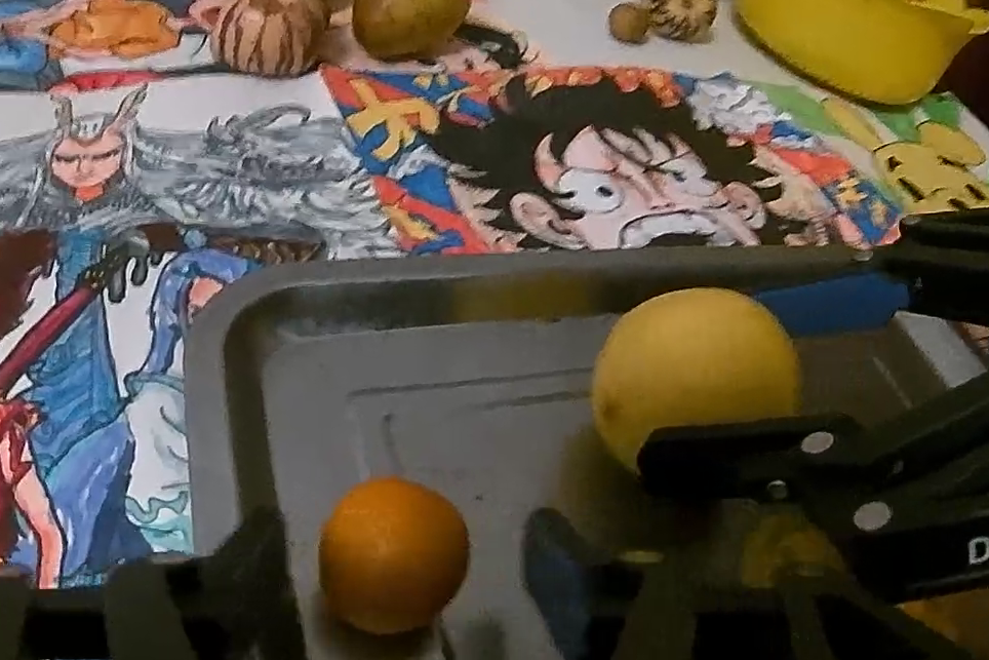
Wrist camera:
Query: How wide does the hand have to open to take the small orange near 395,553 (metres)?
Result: 0.033 metres
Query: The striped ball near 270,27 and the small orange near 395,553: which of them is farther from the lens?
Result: the striped ball
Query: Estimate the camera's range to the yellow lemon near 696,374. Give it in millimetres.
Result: 178 millimetres
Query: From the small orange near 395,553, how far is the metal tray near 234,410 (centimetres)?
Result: 6.6 centimetres
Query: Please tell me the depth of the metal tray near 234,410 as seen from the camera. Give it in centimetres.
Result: 19.6 centimetres
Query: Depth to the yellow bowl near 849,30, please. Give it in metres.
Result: 0.405 metres
